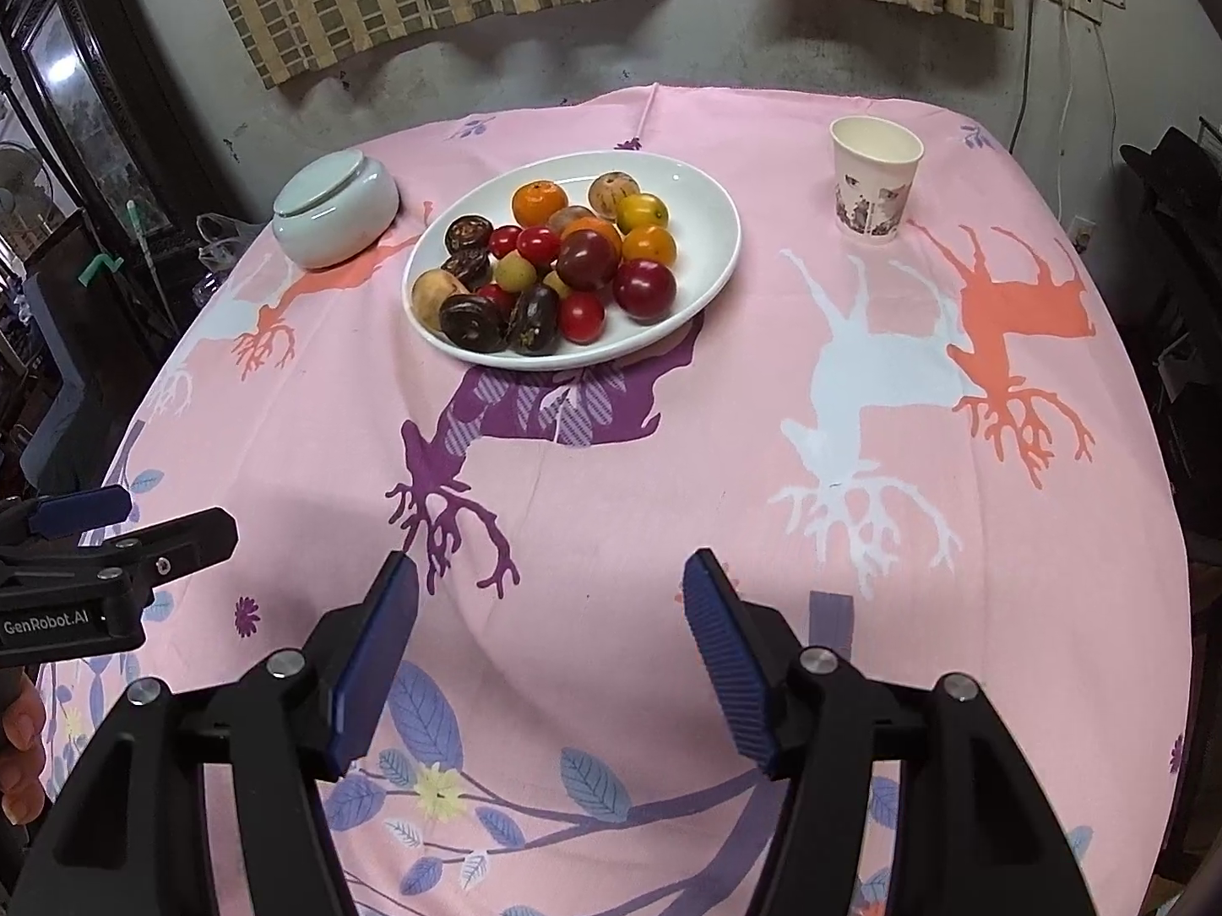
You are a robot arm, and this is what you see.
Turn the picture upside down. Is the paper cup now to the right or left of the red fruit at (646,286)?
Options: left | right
left
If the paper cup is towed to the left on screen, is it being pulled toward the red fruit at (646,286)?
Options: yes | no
yes
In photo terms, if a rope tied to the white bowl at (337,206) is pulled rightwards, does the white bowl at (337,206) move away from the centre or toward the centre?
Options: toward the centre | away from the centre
toward the centre
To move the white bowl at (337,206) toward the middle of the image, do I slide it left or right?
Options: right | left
right
